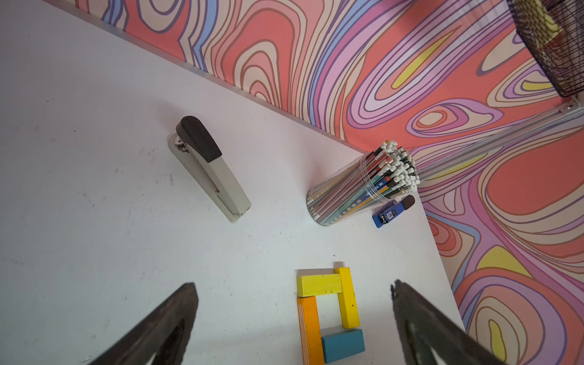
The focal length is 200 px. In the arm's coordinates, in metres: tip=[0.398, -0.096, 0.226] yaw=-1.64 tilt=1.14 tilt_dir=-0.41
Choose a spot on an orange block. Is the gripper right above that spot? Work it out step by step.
Orange block: pixel (311, 332)
Where the gripper would land: (188, 307)
Gap right in the image ~ 0.173 m
Gap up in the image ~ -0.027 m
Image right, in the arm's axes = (cos(yaw), sin(yaw)) = (cos(-1.64), sin(-1.64)) = (-0.069, -0.998)
Image up, in the arm's axes = (-sin(yaw), cos(yaw)) = (0.998, -0.069)
Move = gap right * image right + gap up * image up = 0.173 * (-0.069, -0.998) + (-0.027) * (0.998, -0.069) = (-0.039, -0.171) m
Goal = tip + move = (0.398, -0.096) + (-0.039, -0.171) = (0.359, -0.267) m
Length of the move = sqrt((-0.039)**2 + (-0.171)**2) = 0.175 m
Lined up (within 0.02 m)? 0.175 >= 0.02, so no
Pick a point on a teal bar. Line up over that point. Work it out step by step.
Teal bar: pixel (343, 344)
Where the gripper would land: (188, 307)
Gap right in the image ~ 0.235 m
Gap up in the image ~ -0.043 m
Image right, in the arm's axes = (cos(yaw), sin(yaw)) = (cos(-1.64), sin(-1.64)) = (-0.069, -0.998)
Image up, in the arm's axes = (-sin(yaw), cos(yaw)) = (0.998, -0.069)
Move = gap right * image right + gap up * image up = 0.235 * (-0.069, -0.998) + (-0.043) * (0.998, -0.069) = (-0.059, -0.232) m
Goal = tip + move = (0.398, -0.096) + (-0.059, -0.232) = (0.339, -0.328) m
Length of the move = sqrt((-0.059)**2 + (-0.232)**2) = 0.239 m
Lined up to begin with (within 0.02 m)? 0.239 >= 0.02, so no
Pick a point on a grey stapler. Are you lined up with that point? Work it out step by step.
Grey stapler: pixel (195, 150)
Where the gripper would land: (188, 307)
Gap right in the image ~ -0.045 m (measured in the arm's xy plane; from this camera angle, the point appears right of the landing spot)
Gap up in the image ~ 0.165 m
Image right, in the arm's axes = (cos(yaw), sin(yaw)) = (cos(-1.64), sin(-1.64)) = (-0.069, -0.998)
Image up, in the arm's axes = (-sin(yaw), cos(yaw)) = (0.998, -0.069)
Move = gap right * image right + gap up * image up = -0.045 * (-0.069, -0.998) + 0.165 * (0.998, -0.069) = (0.168, 0.034) m
Goal = tip + move = (0.398, -0.096) + (0.168, 0.034) = (0.566, -0.062) m
Length of the move = sqrt(0.168**2 + 0.034**2) = 0.171 m
Lined up (within 0.02 m)? 0.171 >= 0.02, so no
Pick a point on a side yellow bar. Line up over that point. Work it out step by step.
Side yellow bar: pixel (347, 302)
Where the gripper would land: (188, 307)
Gap right in the image ~ 0.255 m
Gap up in the image ~ 0.012 m
Image right, in the arm's axes = (cos(yaw), sin(yaw)) = (cos(-1.64), sin(-1.64)) = (-0.069, -0.998)
Image up, in the arm's axes = (-sin(yaw), cos(yaw)) = (0.998, -0.069)
Move = gap right * image right + gap up * image up = 0.255 * (-0.069, -0.998) + 0.012 * (0.998, -0.069) = (-0.006, -0.255) m
Goal = tip + move = (0.398, -0.096) + (-0.006, -0.255) = (0.392, -0.351) m
Length of the move = sqrt((-0.006)**2 + (-0.255)**2) = 0.255 m
Lined up to begin with (within 0.02 m)? 0.255 >= 0.02, so no
